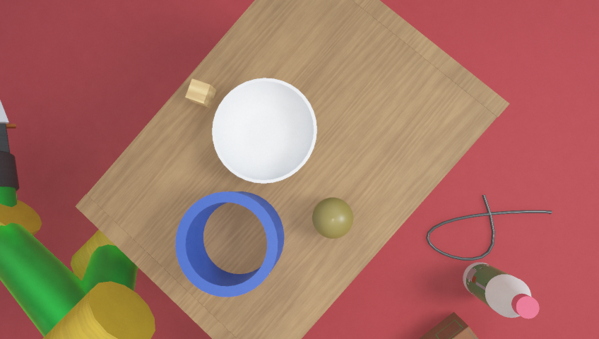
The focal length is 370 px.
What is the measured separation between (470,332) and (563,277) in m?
0.212

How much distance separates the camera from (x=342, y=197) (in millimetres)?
375

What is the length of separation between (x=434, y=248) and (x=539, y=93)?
1.111ft

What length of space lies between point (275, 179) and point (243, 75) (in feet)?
0.399

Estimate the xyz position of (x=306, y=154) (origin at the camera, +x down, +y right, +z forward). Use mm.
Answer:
(-15, 7, 351)

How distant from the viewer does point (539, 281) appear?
64.5cm

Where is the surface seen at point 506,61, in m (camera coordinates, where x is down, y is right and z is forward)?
(-0.197, 0.378, 0.670)

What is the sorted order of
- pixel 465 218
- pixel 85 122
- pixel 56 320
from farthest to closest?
pixel 85 122 → pixel 465 218 → pixel 56 320

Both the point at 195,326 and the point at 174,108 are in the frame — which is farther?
the point at 195,326

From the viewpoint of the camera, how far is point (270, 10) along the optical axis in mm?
391

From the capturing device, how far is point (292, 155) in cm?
37.2

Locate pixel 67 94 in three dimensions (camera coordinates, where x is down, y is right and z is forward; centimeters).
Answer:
(-15.1, -46.6, 73.5)

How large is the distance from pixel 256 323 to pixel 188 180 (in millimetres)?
165

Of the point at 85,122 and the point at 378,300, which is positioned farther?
the point at 85,122

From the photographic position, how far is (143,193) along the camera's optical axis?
0.392m

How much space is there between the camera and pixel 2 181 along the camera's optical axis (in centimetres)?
59.9

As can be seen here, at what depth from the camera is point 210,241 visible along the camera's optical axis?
38.3 cm

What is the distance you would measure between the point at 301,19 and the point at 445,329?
1.801 feet

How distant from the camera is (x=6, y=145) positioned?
2.062ft

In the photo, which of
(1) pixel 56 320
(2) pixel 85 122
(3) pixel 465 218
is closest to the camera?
(1) pixel 56 320

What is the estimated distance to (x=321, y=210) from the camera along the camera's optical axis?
1.120 feet

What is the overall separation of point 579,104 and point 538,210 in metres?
0.206

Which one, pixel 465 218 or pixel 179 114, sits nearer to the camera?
pixel 179 114
